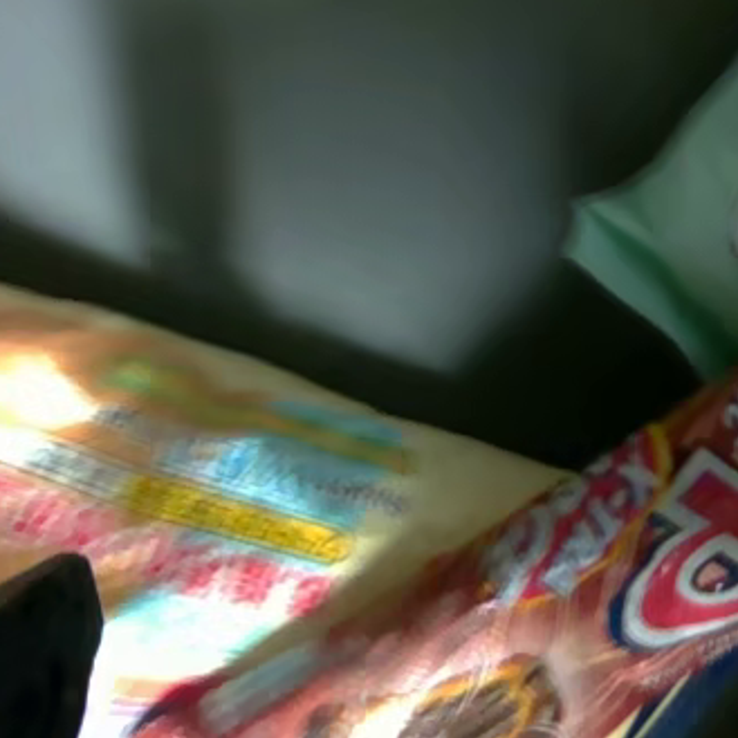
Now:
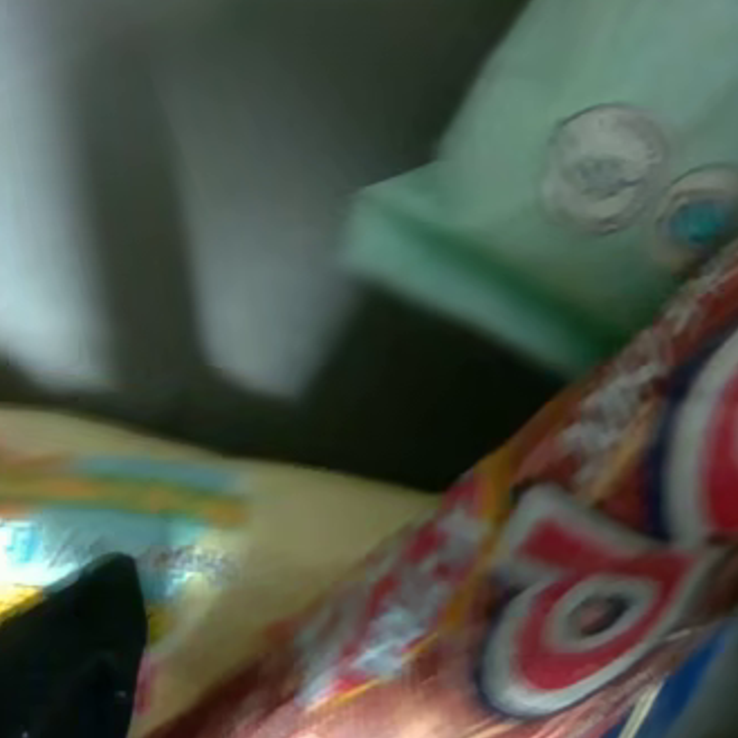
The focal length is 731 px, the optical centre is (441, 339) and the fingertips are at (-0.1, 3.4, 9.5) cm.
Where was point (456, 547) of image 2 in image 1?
[638, 488]
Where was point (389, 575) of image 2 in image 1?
[580, 507]
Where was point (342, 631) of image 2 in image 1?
[536, 547]
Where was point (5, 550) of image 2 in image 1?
[221, 464]
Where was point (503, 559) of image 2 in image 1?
[665, 508]
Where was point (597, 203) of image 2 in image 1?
out of view
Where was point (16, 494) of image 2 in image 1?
[229, 419]
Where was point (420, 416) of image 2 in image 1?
[551, 396]
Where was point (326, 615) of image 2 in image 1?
[520, 535]
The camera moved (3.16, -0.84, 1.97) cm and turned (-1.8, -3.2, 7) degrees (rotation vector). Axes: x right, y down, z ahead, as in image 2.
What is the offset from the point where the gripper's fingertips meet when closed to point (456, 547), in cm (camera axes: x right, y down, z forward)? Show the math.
In image 1: (638, 488)
Lens distortion: small
With the camera's turn undone = (638, 488) rotated by (1.8, 3.2, -7) degrees = (697, 439)
Disparity in x = 697 - 456 = 241 px
Pixels from centre = 697 - 441 = 256 px
Depth = (focal length * move right - pixels from centre * move ahead) / disparity = (731 * 3.16 - 256 * 1.97) / 241 = (2309.96 - 504.32) / 241 = 1805.64 / 241 = 7.5 cm
Right of the camera = (x - centre x) * depth / focal length = (456 - 441) * 7.5 / 731 = 0.2 cm
Down from the camera = (y - centre y) * depth / focal length = (547 - 339) * 7.5 / 731 = 2.1 cm
Offset = (right, down, depth) - fingertips = (0.2, 2.1, 7.5) - (-0.1, 3.4, 9.5) = (0.3, -1.3, -2.0) cm
Would closing now pinch that exact spot? no
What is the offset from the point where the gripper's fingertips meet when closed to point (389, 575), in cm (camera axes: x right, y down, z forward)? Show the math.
In image 1: (580, 507)
Lens distortion: small
With the camera's turn undone = (580, 507) rotated by (1.8, 3.2, -7) degrees = (640, 464)
Disparity in x = 640 - 389 = 251 px
Pixels from centre = 640 - 441 = 199 px
Depth = (focal length * move right - pixels from centre * move ahead) / disparity = (731 * 3.16 - 199 * 1.97) / 251 = (2309.96 - 392.03) / 251 = 1917.93 / 251 = 7.6 cm
Right of the camera = (x - centre x) * depth / focal length = (389 - 441) * 7.6 / 731 = -0.5 cm
Down from the camera = (y - centre y) * depth / focal length = (575 - 339) * 7.6 / 731 = 2.5 cm
Offset = (right, down, depth) - fingertips = (-0.5, 2.5, 7.6) - (-0.1, 3.4, 9.5) = (-0.4, -0.9, -1.9) cm
Would closing now pinch that exact spot? maybe
